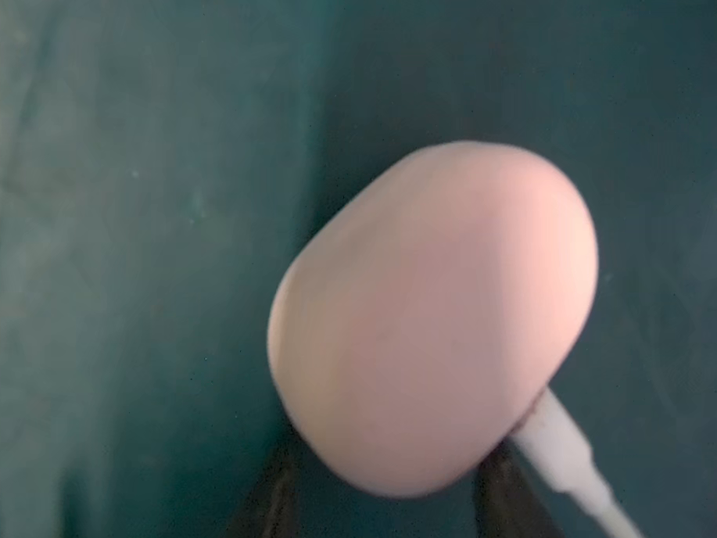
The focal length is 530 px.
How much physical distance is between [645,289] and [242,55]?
109 mm

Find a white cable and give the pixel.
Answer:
[576, 456]

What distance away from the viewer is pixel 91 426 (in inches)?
3.79

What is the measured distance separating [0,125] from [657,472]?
16.2 centimetres

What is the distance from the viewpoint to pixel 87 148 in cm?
8.8

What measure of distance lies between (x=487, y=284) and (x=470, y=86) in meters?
0.043

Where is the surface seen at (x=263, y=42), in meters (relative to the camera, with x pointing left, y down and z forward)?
(0.017, -0.039, 0.093)

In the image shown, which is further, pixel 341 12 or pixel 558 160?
pixel 558 160

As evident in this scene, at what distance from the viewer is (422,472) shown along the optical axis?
0.092 meters

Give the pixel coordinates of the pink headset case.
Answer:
(429, 327)

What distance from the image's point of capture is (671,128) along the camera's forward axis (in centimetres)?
12.7

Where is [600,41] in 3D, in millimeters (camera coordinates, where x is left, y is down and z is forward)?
(-57, -50, 116)

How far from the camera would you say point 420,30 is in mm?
102

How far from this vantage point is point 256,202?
98mm

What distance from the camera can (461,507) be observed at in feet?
0.403

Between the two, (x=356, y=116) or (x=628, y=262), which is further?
(x=628, y=262)

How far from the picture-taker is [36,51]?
0.083 m

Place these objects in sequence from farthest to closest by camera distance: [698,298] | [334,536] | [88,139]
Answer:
[698,298]
[334,536]
[88,139]

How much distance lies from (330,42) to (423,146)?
0.089ft
